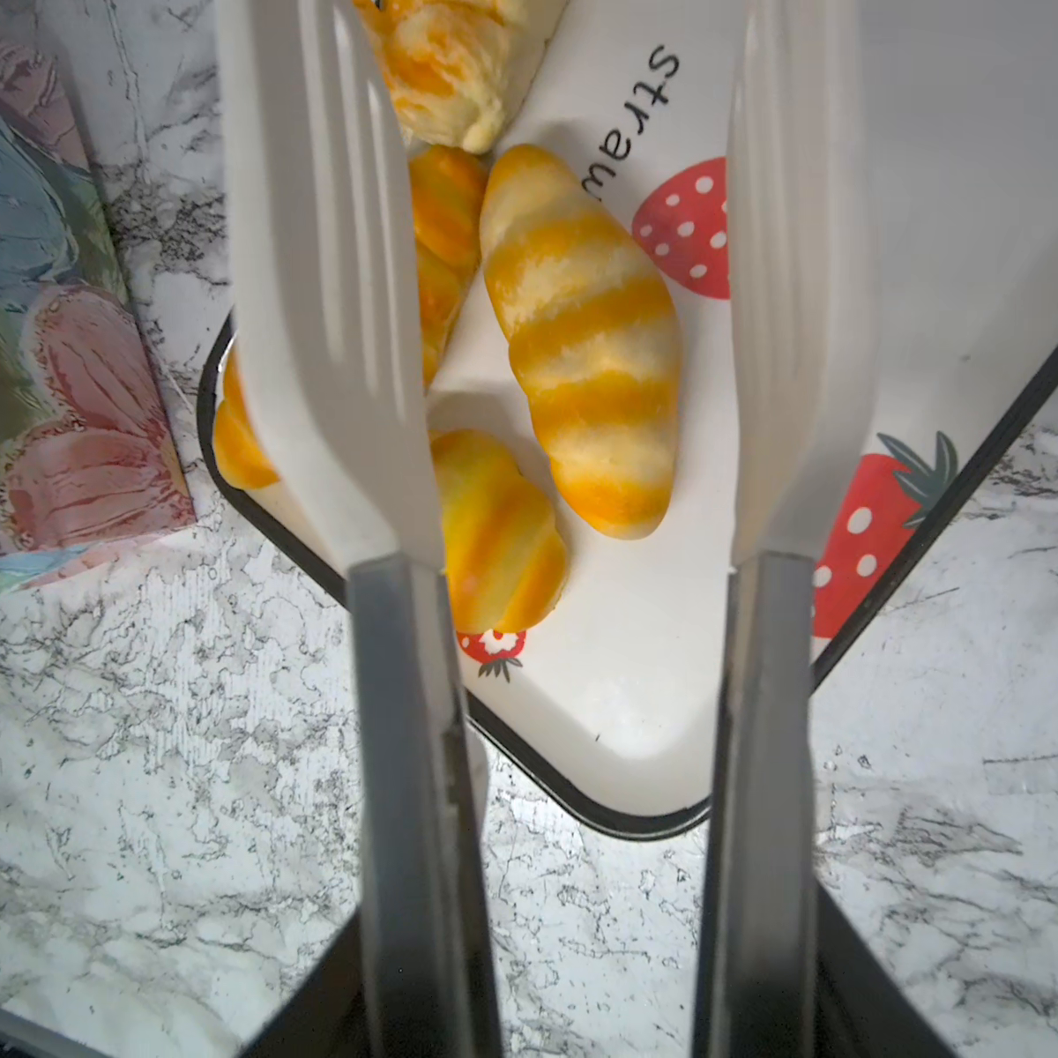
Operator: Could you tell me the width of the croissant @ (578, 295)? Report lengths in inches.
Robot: Approximately 2.2 in.
